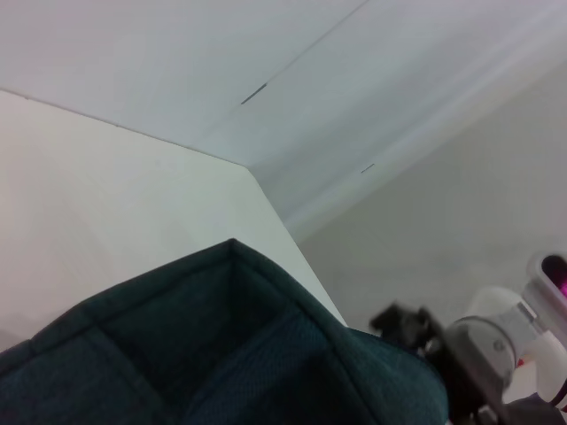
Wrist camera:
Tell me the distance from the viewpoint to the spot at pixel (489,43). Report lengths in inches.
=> 42.2
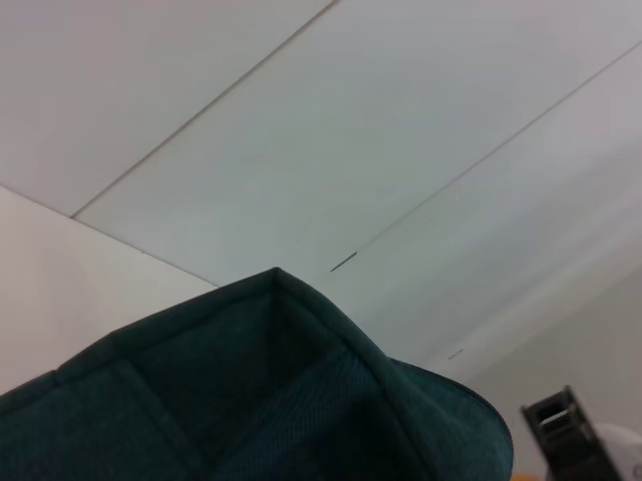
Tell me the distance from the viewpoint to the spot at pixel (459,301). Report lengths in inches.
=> 47.4
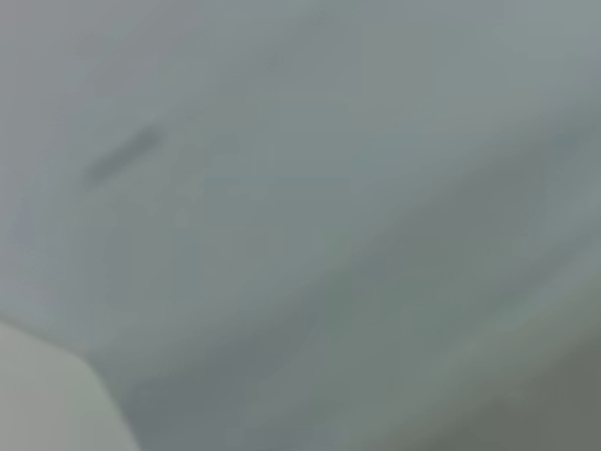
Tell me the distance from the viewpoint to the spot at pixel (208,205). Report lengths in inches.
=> 32.8
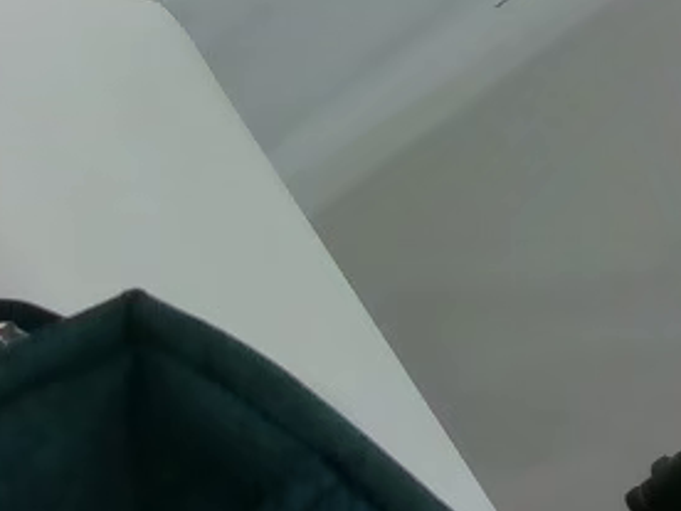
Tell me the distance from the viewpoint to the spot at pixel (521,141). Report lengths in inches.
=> 70.6
